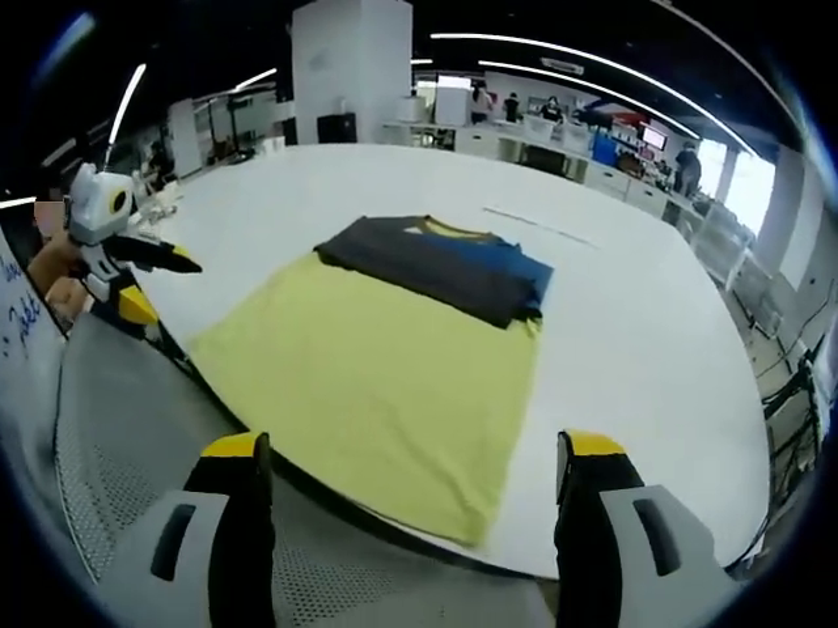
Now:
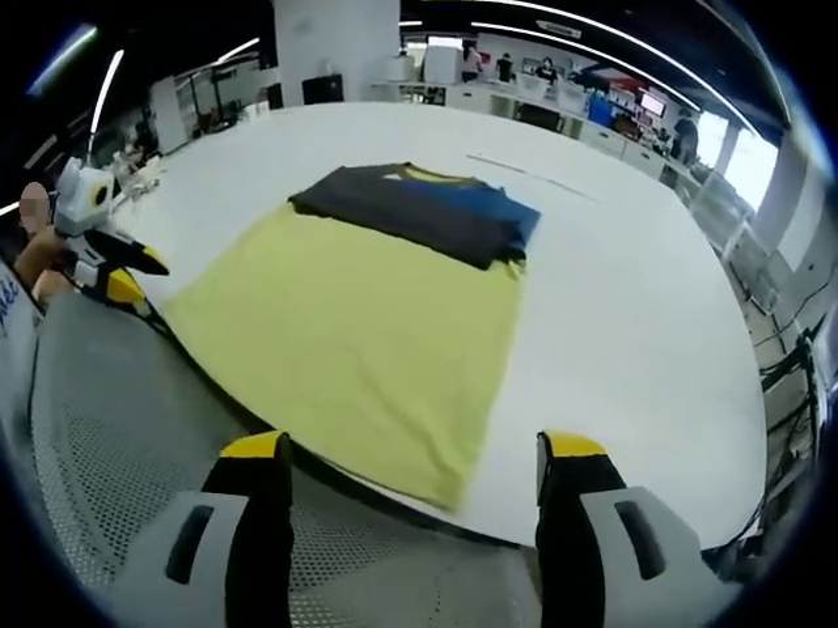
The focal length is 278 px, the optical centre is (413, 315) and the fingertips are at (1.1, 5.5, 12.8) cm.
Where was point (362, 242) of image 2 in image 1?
[385, 297]
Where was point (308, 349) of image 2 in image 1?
[336, 399]
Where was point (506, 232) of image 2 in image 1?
[522, 290]
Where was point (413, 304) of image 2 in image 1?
[437, 361]
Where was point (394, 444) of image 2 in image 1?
[421, 489]
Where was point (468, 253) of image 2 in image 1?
[487, 311]
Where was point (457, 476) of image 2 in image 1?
[480, 517]
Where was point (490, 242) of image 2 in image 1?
[508, 301]
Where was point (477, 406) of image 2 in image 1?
[498, 454]
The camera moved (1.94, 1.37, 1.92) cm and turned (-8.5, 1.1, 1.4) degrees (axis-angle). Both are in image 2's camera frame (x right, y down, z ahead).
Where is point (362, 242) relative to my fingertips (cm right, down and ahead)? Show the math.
Same point in image 1: (385, 297)
Lens distortion: too large to triangulate
Estimated depth ~ 30.6 cm
Right of the camera ~ -5.9 cm
Down from the camera ~ -8.3 cm
Offset = (right, down, depth) - fingertips = (-5.9, -8.3, 30.6) - (1.1, 5.5, 12.8) = (-7.0, -13.8, 17.8) cm
Between the fingers? no
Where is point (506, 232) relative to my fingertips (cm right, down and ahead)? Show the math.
Same point in image 1: (522, 290)
Lens distortion: too large to triangulate
Estimated depth ~ 30.6 cm
Right of the camera ~ 10.9 cm
Down from the camera ~ -9.9 cm
Offset = (right, down, depth) - fingertips = (10.9, -9.9, 30.6) - (1.1, 5.5, 12.8) = (9.8, -15.4, 17.8) cm
Between the fingers? no
